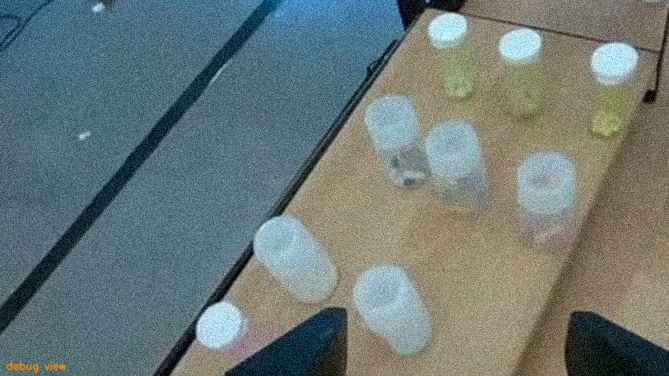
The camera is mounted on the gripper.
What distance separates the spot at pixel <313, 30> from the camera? 2.06 m
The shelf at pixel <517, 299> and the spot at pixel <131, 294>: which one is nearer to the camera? the shelf at pixel <517, 299>
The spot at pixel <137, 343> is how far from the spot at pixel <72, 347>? 0.21 m
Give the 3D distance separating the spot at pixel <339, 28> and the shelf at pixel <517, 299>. 1.80 m
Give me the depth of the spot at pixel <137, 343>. 1.56 m
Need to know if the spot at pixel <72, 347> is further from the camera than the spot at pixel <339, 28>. no
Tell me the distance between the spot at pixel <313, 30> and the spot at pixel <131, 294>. 1.07 m
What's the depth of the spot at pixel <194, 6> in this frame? 2.37 m
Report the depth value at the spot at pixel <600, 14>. 0.49 m
